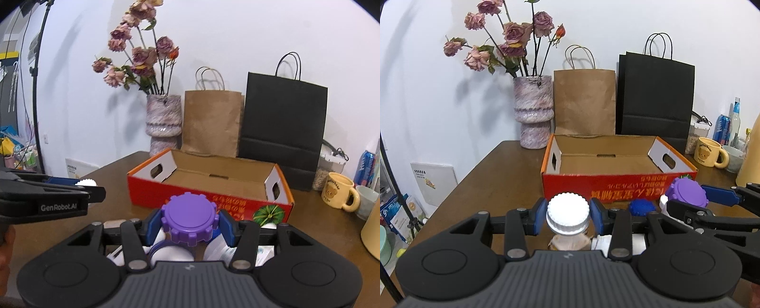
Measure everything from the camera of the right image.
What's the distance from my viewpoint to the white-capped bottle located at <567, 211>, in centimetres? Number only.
14.4
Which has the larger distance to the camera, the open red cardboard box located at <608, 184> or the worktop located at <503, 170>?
worktop
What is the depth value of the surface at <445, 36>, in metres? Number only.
0.512
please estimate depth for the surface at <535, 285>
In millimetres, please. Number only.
43
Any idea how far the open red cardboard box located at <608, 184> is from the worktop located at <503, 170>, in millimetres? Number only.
290
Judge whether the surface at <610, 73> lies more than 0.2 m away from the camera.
Yes
